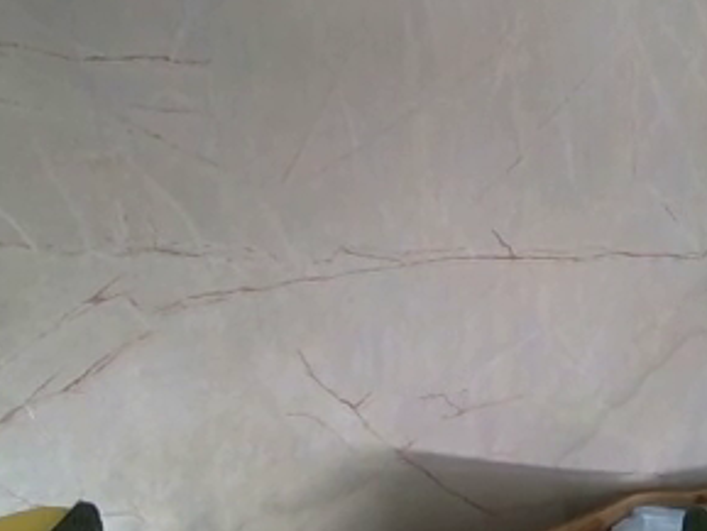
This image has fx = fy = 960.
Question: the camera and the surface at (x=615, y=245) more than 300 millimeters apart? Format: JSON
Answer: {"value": false}

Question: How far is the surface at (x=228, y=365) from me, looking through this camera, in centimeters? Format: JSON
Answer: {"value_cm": 14.3}

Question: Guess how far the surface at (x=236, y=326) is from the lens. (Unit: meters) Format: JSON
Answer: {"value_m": 0.143}

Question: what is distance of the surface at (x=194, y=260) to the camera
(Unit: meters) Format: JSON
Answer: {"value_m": 0.136}

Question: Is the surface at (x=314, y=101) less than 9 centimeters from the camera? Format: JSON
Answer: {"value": false}

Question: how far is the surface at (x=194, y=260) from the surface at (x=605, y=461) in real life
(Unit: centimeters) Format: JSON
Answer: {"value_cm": 11.0}

